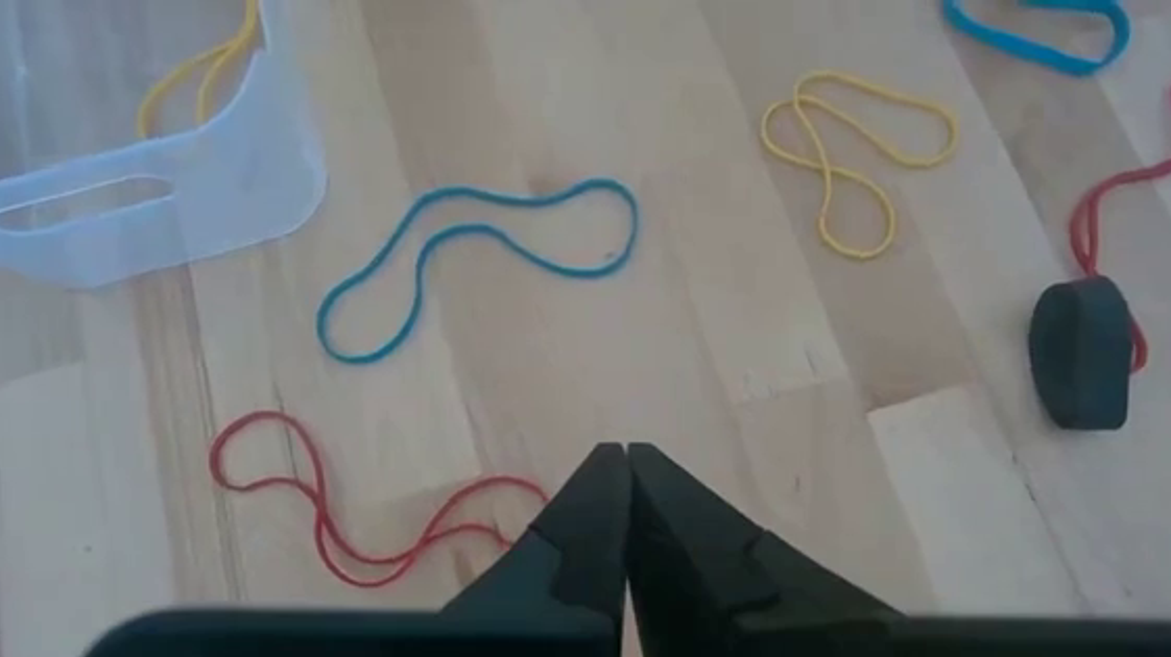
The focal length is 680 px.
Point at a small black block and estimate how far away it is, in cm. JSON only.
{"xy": [1082, 341], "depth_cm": 22.9}
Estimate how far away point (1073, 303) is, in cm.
23.1
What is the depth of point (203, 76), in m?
0.286
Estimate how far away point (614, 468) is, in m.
0.097
